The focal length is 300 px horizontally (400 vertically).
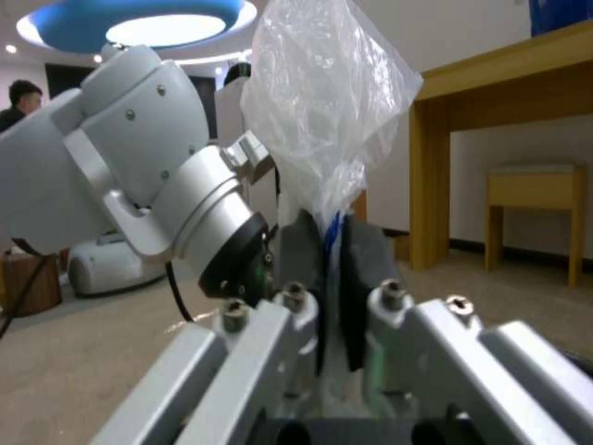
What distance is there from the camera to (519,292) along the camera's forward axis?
1315 mm

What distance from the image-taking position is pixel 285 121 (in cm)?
11.6

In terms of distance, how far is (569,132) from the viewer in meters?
1.483

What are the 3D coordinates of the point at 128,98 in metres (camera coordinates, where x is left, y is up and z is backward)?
(0.132, 0.074, -0.235)

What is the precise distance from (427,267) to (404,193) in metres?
0.650

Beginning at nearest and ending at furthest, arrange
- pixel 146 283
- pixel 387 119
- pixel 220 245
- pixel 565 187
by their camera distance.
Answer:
pixel 387 119
pixel 220 245
pixel 565 187
pixel 146 283

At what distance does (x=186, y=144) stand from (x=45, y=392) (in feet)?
3.713

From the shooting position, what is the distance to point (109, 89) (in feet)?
0.777

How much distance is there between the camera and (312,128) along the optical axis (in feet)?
0.375

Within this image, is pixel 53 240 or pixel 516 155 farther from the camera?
pixel 516 155

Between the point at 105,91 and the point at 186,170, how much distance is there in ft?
0.257

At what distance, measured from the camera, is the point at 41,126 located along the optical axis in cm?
23.5

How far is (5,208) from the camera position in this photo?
242 mm

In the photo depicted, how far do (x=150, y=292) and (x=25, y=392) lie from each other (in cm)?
78.9

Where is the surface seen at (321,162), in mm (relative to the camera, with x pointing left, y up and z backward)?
(-9, 17, -114)

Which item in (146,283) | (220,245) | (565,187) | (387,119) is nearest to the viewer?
(387,119)

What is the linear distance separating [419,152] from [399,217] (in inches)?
28.24

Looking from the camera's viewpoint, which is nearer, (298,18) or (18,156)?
(298,18)

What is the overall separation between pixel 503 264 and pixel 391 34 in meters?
1.372

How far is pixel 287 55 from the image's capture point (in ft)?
0.390

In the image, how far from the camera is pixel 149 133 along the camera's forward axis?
23.7 cm

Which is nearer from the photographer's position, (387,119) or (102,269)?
(387,119)

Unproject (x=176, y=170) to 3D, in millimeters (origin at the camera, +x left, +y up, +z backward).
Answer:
(97, 32, -242)
